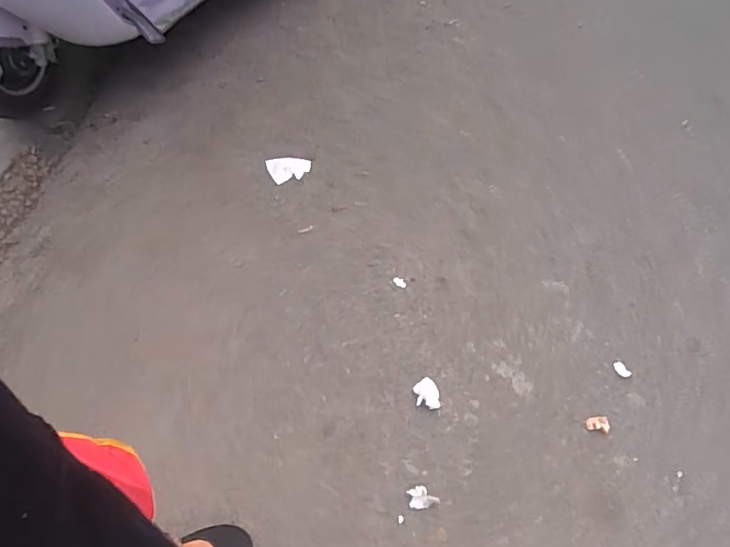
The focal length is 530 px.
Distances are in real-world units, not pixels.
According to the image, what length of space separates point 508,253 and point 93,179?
131.9 centimetres

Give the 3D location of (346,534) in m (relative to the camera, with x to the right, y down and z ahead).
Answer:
(-0.039, 0.556, 1.122)

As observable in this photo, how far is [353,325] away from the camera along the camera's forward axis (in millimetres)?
1403

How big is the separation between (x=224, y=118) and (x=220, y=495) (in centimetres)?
130.7

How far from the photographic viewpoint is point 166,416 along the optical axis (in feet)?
4.074

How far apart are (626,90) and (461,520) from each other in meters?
1.582

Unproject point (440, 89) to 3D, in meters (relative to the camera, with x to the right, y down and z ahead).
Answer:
(0.277, -0.677, 1.934)

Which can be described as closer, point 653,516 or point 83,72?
point 653,516

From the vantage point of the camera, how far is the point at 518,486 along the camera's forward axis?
3.839ft

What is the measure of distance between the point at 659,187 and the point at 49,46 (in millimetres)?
1898

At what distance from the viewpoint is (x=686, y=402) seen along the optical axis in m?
1.248

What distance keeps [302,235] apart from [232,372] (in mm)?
502

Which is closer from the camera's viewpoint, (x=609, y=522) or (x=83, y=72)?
(x=609, y=522)

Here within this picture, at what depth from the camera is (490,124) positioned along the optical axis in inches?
71.33

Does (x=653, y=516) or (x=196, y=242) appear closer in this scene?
(x=653, y=516)

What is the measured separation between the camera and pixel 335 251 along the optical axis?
5.181 ft

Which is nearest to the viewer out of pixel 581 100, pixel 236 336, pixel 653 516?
pixel 653 516

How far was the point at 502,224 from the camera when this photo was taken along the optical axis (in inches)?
60.97

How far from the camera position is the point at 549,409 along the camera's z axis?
125.2 centimetres

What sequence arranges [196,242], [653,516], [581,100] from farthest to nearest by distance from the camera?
[581,100] → [196,242] → [653,516]

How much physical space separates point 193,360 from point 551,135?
51.85 inches

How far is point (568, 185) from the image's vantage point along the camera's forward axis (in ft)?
5.268

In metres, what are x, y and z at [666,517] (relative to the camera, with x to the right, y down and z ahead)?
(0.637, 0.516, 1.114)
